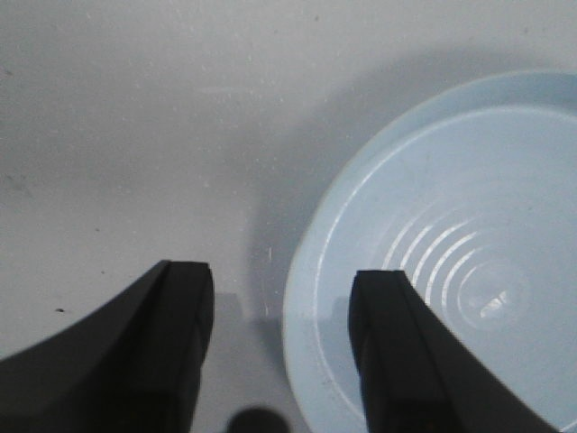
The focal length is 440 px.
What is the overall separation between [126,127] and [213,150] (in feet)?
0.105

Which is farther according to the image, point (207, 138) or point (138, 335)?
point (207, 138)

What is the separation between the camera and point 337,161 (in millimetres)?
172

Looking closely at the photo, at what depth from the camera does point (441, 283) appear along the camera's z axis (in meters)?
0.186

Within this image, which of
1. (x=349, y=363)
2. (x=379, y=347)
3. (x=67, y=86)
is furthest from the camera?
(x=349, y=363)

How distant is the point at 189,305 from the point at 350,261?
9.3 centimetres

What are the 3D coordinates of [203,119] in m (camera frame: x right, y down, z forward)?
(-0.032, -0.029, 0.165)

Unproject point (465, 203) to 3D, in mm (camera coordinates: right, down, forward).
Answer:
(72, 3, 180)

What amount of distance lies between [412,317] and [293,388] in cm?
10.6

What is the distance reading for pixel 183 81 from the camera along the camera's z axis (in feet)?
0.532

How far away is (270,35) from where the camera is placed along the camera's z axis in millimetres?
162

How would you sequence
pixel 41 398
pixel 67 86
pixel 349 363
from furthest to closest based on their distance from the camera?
1. pixel 349 363
2. pixel 67 86
3. pixel 41 398

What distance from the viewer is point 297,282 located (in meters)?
0.175

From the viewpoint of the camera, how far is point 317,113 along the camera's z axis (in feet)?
0.552

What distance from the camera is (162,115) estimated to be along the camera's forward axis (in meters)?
0.164

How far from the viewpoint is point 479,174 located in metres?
0.178

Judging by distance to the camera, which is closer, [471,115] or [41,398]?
[41,398]

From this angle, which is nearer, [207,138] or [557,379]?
[207,138]

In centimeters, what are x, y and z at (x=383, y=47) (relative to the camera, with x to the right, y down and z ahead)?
(3.5, -5.6, 16.6)

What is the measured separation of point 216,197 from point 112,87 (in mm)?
54

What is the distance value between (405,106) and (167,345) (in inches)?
4.98

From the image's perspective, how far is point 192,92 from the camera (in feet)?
0.535

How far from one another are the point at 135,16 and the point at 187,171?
0.057m
